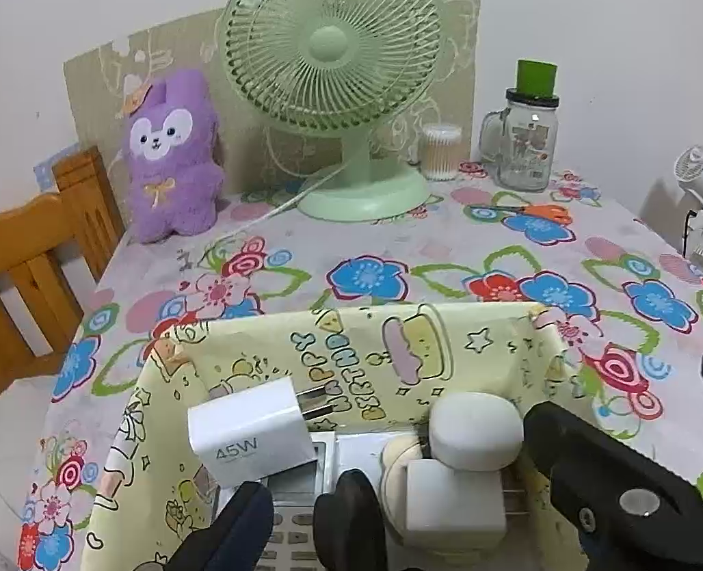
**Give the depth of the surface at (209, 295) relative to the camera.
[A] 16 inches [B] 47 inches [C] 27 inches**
[A]

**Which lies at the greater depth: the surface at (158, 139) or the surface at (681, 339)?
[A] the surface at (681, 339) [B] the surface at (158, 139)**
[B]

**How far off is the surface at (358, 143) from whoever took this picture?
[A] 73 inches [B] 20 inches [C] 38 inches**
[B]

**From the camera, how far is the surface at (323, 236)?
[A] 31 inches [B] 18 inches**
[B]

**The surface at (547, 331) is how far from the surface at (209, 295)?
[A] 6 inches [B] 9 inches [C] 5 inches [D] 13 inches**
[D]

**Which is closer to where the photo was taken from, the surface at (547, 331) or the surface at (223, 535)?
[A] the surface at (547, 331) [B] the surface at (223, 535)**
[B]

